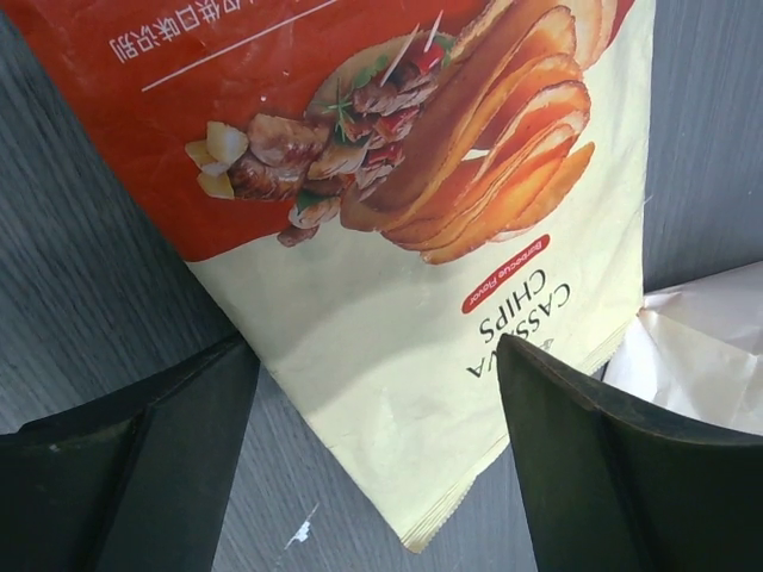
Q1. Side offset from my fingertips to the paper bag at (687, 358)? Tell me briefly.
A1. Probably 182 millimetres to the right.

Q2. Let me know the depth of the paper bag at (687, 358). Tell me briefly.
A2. That's 272 millimetres.

